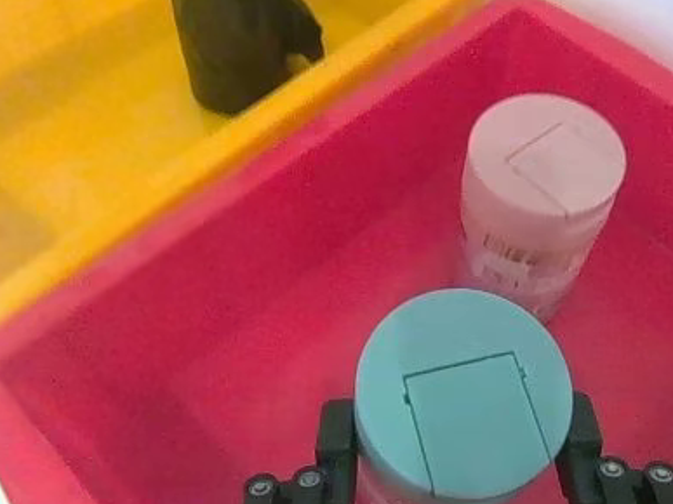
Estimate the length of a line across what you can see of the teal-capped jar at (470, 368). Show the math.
Actual size ≈ 4.8 cm
Edges: (433, 501), (492, 294)
Apparent size = √((492 − 433)² + (501 − 294)²) = 215 px
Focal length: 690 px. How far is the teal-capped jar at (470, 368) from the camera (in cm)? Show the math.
Distance from the camera = focal length × actual size / apparent size = 690 × 4.8 / 215 = 15.4 cm
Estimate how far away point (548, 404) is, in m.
0.150
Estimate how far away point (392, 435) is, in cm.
14.7
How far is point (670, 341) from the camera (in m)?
0.265
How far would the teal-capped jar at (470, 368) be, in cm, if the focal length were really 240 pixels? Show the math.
Distance from the camera = focal length × actual size / apparent size = 240 × 4.8 / 215 = 5.4 cm
